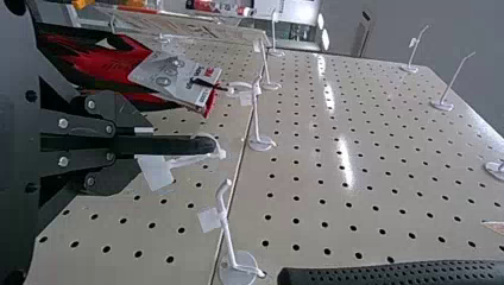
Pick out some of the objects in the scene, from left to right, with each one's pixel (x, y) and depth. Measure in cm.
- red and black package: [90, 59]; 29.0 cm
- beige pegboard: [137, 235]; 23.9 cm
- white pegboard hook: [162, 38]; 64.3 cm
- white pegboard hook: [240, 267]; 21.8 cm
- white pegboard hook: [241, 90]; 31.1 cm
- white pegboard hook: [258, 143]; 35.3 cm
- white pegboard hook: [268, 83]; 49.4 cm
- beige pegboard: [361, 171]; 32.4 cm
- white pegboard hook: [441, 103]; 47.4 cm

